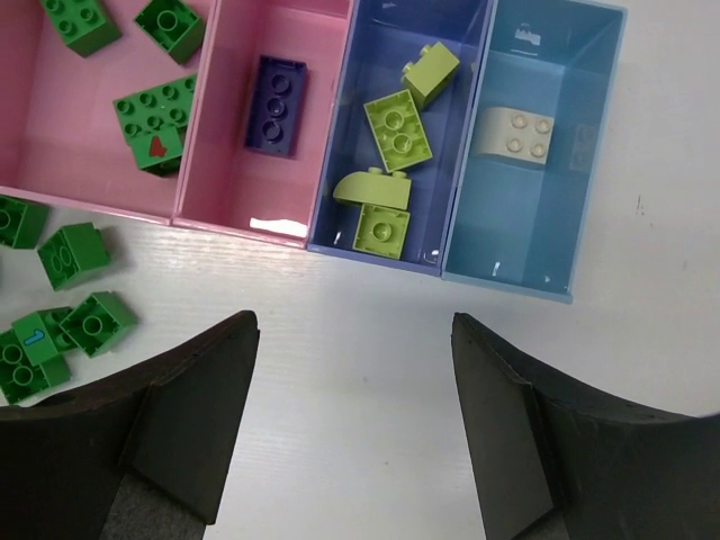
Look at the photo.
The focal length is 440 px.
- What's the approach distance from the fingertips to the purple brick?
[a] 8.0 in
[b] 16.8 in
- a
- Lateral offset direction of the purple brick relative to the TCP: left or right?
[a] left
[b] right
- a
